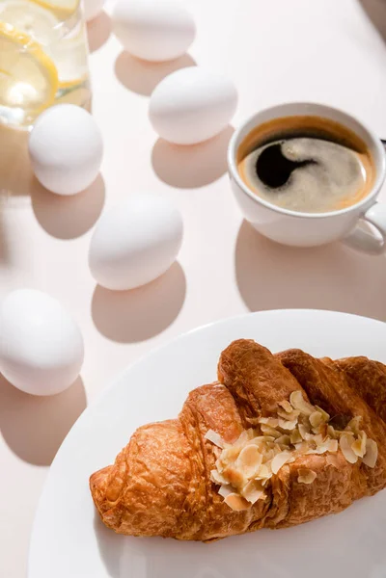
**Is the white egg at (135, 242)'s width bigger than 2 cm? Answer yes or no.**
yes

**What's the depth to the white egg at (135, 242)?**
563 mm

